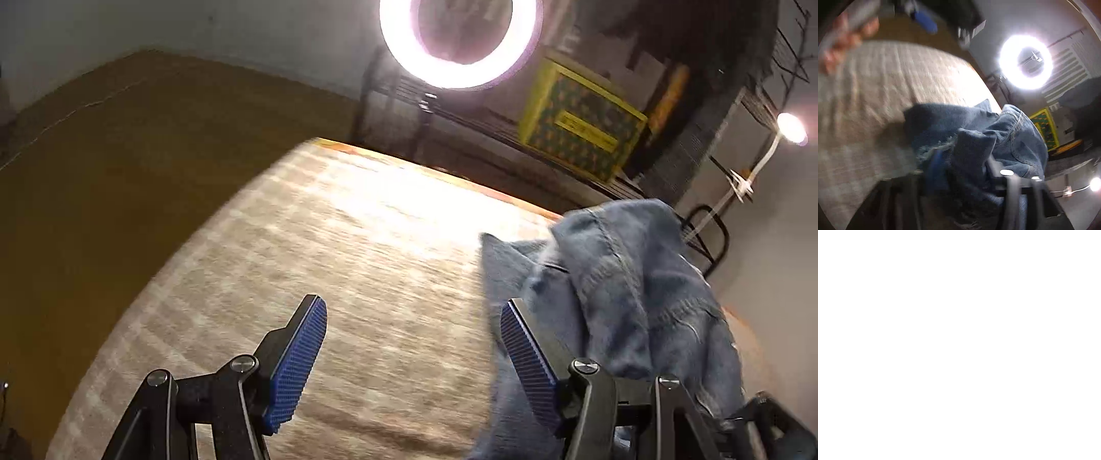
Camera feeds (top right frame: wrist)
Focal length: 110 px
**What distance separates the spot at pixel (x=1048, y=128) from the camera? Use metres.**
Around 0.663 m.

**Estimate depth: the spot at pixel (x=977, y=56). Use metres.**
Around 1.481 m.

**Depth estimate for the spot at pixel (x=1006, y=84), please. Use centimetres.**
Around 93.8 cm.

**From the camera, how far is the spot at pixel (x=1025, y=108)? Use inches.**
Around 34.7 in.

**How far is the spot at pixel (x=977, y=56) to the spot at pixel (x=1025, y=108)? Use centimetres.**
Around 113.9 cm.

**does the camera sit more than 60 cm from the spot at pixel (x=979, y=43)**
Yes.

